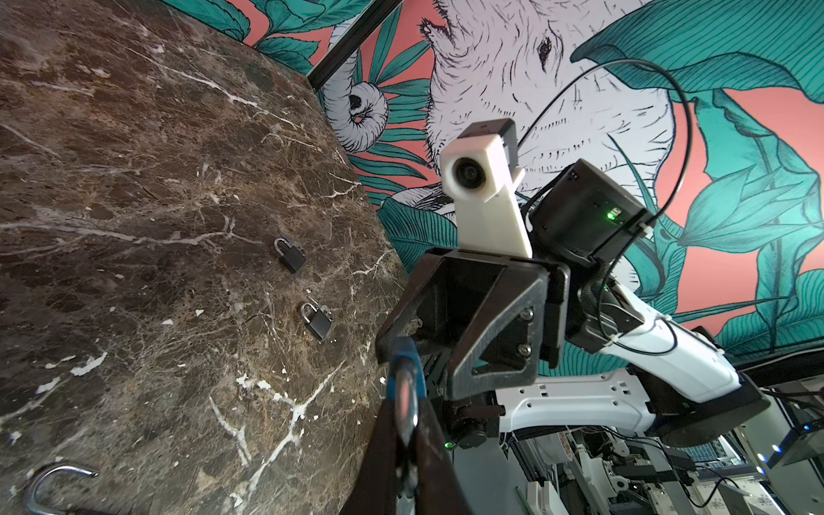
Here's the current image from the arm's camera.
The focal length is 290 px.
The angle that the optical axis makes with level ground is 24°.
